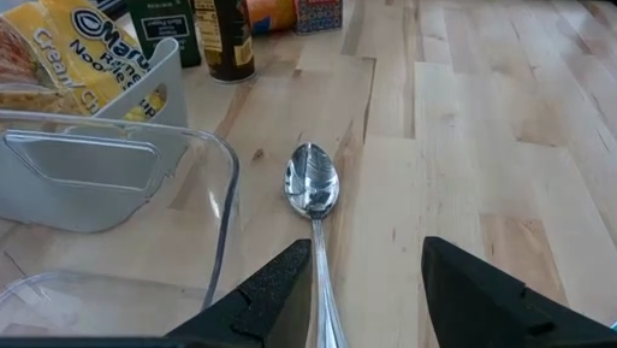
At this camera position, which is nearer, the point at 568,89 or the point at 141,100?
the point at 141,100

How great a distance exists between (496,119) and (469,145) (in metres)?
0.054

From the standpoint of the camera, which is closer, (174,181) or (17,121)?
(17,121)

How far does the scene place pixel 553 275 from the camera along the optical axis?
0.744 ft

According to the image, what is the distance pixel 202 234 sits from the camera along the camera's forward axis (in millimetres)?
261

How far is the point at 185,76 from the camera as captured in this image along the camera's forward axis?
0.427 meters

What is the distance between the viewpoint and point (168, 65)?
0.282 metres

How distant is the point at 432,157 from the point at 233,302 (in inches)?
10.78

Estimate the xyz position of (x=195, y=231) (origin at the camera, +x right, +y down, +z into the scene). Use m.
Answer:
(-0.075, 0.039, 0.262)

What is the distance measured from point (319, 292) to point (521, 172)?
192mm

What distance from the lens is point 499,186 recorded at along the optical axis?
287mm

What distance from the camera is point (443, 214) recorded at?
26.7 centimetres

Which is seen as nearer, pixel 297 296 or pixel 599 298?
pixel 297 296

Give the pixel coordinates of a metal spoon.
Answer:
(313, 194)

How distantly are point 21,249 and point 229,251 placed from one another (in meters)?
0.133

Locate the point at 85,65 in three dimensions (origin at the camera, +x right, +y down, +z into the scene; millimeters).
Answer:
(-135, -66, 247)

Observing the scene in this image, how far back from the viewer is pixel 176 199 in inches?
11.29

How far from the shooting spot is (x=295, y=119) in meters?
0.359
